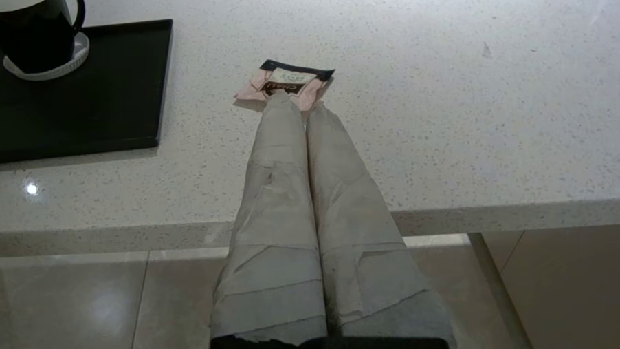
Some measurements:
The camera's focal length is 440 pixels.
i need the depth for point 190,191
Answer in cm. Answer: About 38.2 cm.
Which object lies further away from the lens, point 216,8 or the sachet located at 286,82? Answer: Point 216,8.
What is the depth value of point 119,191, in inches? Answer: About 15.1 in.
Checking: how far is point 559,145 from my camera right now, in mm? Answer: About 429 mm.
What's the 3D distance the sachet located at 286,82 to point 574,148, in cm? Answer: About 28.3 cm.
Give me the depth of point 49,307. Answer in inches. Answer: About 46.8 in.
